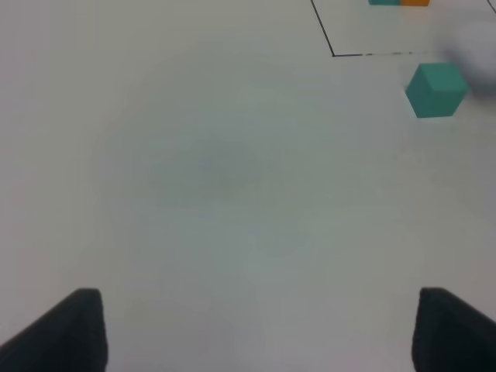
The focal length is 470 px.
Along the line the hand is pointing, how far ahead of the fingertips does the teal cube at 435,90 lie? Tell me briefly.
14.4 inches more.
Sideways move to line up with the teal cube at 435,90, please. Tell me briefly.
About 7.1 inches right.
